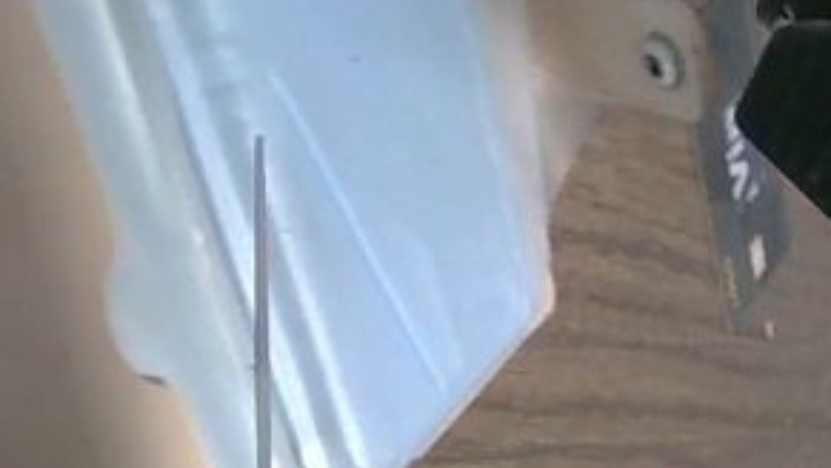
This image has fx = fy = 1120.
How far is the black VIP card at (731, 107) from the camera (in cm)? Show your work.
Real size ≈ 8.4 cm
Opposite edges: (715, 2), (759, 290)
Size in pixels = √((759 − 715)² + (290 − 2)²) = 291 px
Distance from the camera = focal length × real size ÷ size in pixels = 1120 × 8.4 ÷ 291 = 32.3 cm
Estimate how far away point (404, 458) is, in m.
0.19
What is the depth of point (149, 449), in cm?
14.9
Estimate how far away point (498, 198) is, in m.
0.20
